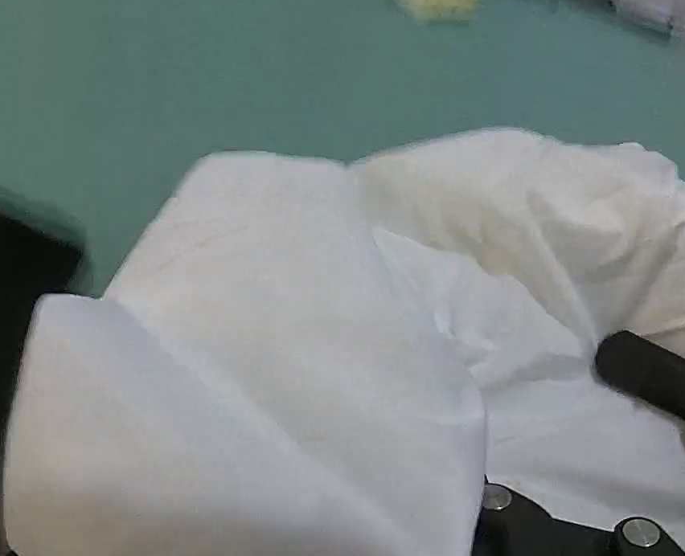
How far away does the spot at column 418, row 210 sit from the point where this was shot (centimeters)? about 15.2 cm
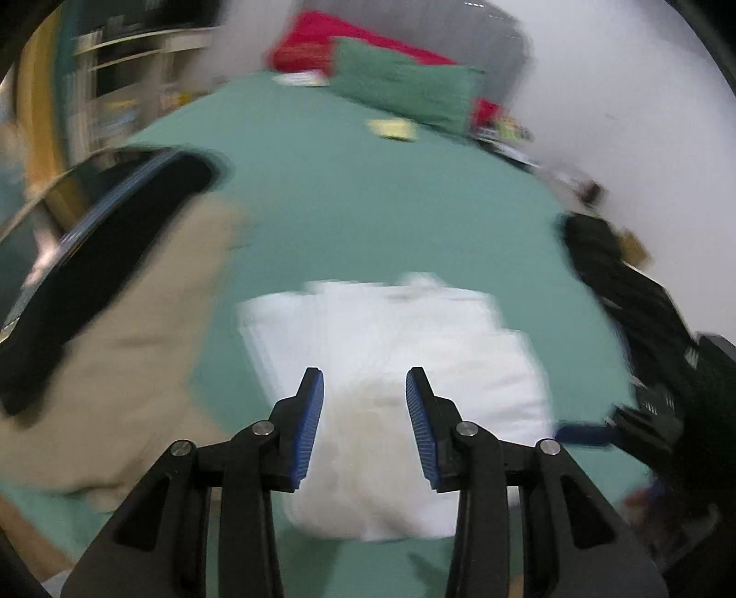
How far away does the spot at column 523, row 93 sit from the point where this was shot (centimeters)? about 133.7 cm
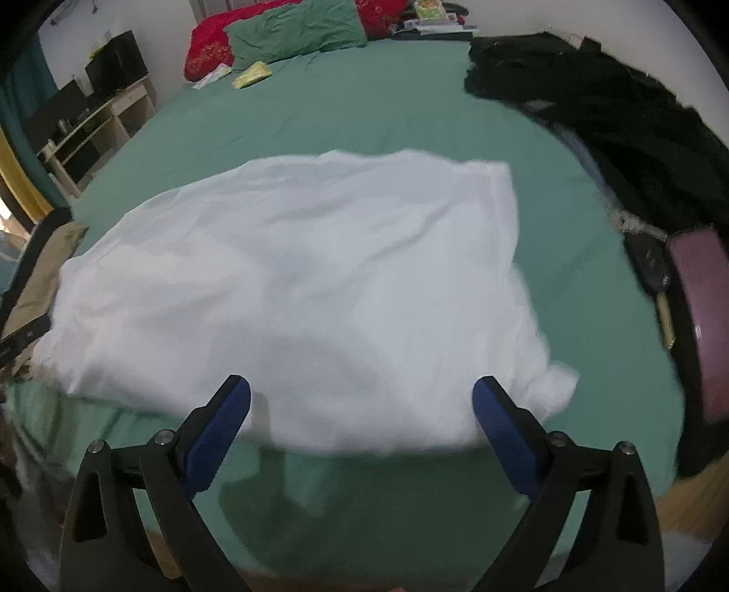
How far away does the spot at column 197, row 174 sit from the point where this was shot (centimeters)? about 32.2 cm
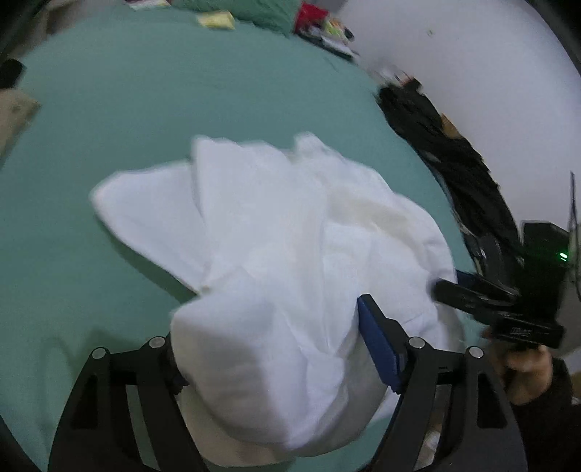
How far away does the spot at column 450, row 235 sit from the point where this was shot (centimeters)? about 36.1 cm
